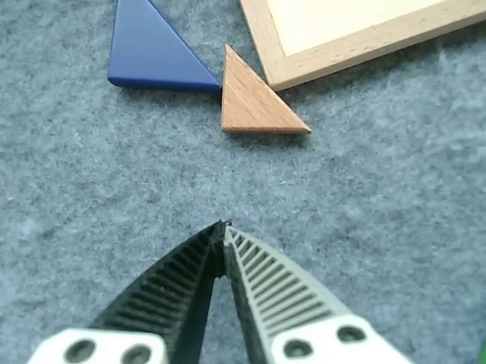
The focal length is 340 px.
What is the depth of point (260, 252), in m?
0.108
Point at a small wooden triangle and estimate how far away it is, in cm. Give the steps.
Pixel: (254, 109)
Edges: (225, 131), (269, 87)
Span in the image = sqrt((269 - 225)^2 + (131 - 87)^2) = 62 px
Physical span: about 2.4 cm
Depth = focal length * physical span / span in the image = 340 * 2.4 / 62 = 13.2 cm
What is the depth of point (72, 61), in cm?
15.1
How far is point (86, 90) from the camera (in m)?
0.149
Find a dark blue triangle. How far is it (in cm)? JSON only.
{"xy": [150, 57], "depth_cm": 13.7}
